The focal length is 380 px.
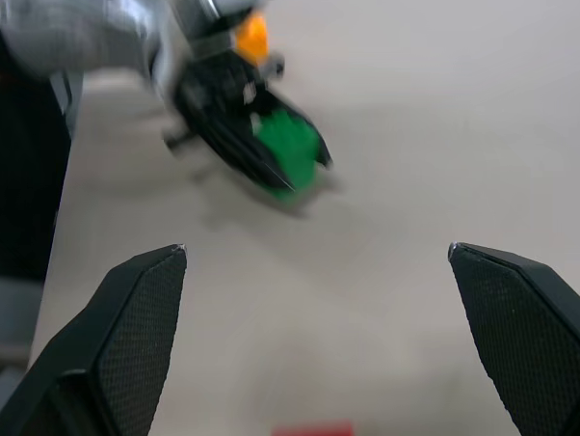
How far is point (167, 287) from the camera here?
8.7 cm

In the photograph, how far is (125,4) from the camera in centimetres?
25.8

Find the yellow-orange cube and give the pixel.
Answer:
(252, 38)

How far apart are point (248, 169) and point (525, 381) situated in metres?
0.21

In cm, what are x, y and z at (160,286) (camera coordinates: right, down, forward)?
(-2.8, 1.5, 8.2)

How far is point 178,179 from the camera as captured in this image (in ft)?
0.93

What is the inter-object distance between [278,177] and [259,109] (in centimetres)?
6.3

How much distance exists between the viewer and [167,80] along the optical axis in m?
0.26

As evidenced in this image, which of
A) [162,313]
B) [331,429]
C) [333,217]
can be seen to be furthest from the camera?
[333,217]

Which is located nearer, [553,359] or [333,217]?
[553,359]

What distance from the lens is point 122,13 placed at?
0.846 ft

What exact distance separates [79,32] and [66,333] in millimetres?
278

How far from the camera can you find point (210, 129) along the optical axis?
25.5 centimetres

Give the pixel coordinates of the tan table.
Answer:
(421,112)

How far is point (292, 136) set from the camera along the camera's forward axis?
25.8 centimetres

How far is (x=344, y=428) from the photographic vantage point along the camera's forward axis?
0.15m

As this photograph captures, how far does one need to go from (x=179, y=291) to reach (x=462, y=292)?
2.81 inches

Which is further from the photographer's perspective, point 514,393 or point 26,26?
point 26,26

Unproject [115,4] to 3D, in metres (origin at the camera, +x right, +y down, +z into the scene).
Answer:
(-0.121, -0.148, 0.257)

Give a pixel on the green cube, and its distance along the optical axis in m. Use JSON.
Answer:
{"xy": [290, 149], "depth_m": 0.252}
